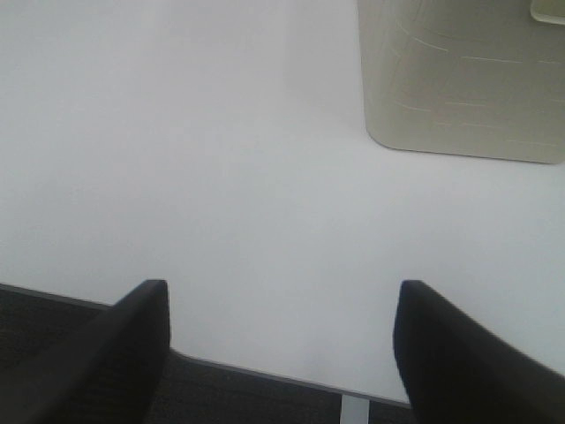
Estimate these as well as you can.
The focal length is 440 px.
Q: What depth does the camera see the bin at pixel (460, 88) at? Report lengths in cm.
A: 30.7 cm
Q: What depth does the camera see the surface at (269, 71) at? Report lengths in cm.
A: 41.6 cm
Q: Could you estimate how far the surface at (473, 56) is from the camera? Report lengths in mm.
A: 283 mm
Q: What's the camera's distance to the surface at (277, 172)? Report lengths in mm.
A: 350 mm
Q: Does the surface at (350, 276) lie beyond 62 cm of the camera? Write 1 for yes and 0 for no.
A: 0
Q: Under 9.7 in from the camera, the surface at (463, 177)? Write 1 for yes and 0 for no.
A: 0
